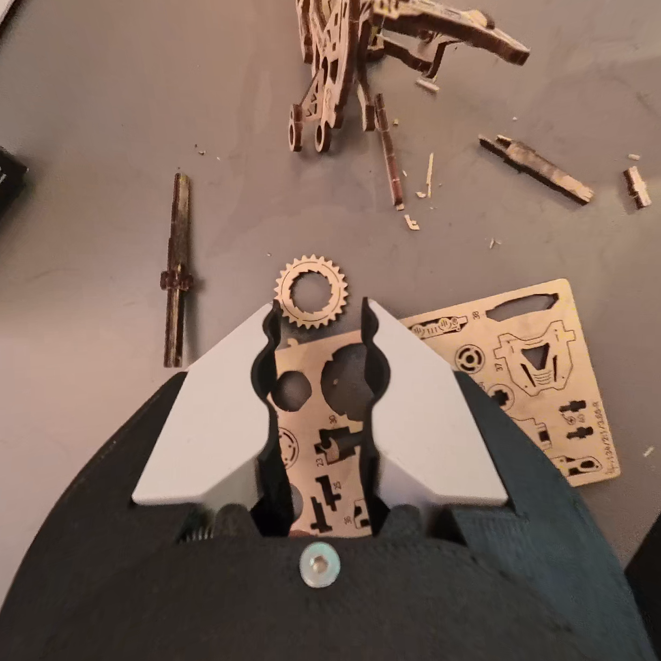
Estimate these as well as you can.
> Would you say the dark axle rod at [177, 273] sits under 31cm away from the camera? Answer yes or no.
Yes.
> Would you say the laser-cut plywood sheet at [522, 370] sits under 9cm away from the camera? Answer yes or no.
No.
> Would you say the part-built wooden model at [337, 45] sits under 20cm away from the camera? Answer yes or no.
Yes.
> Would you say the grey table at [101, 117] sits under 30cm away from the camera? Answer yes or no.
Yes.
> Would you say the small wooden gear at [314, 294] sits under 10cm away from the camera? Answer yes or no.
No.
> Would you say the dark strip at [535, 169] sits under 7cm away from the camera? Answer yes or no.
No.
